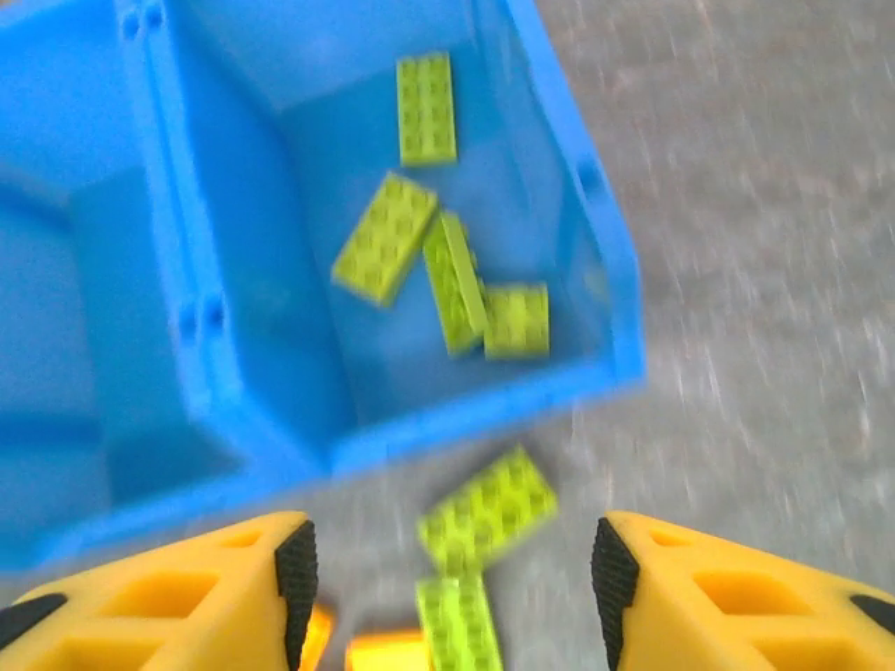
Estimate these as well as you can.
Question: Someone told to hand over the left one of the green lego at column 374, row 262 and the lime brick at column 518, row 334, as seen in this photo, gives the green lego at column 374, row 262. Was that wrong?
Answer: no

Question: Which piece, right or left, would the lime brick at column 518, row 334 land in if the picture were sliced top to bottom at a point between the green lego at column 374, row 262 and the lime brick at column 518, row 334?
Answer: right

